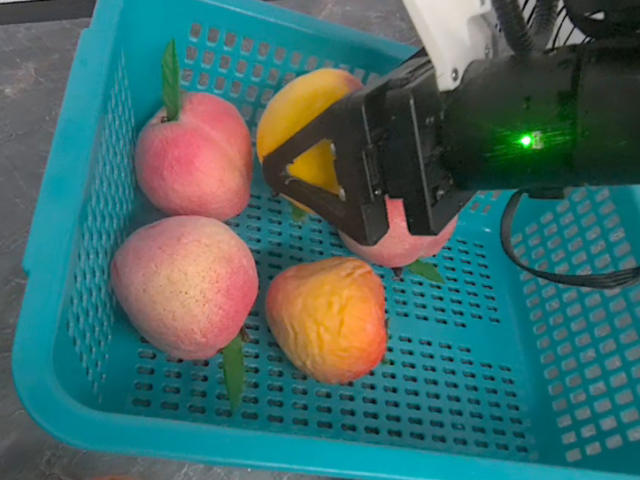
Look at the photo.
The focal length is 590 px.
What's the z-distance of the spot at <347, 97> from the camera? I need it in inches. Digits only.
10.9
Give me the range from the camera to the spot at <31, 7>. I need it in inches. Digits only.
18.7
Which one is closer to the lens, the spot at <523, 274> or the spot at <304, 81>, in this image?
spot at <304, 81>
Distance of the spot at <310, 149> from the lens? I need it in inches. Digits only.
12.3
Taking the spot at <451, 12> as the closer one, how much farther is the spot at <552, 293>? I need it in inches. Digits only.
6.2
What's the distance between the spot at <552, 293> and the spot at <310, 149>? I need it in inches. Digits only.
8.7
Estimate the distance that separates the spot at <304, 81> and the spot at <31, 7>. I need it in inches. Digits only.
11.1
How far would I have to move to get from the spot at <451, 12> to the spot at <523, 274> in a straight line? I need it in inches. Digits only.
9.3
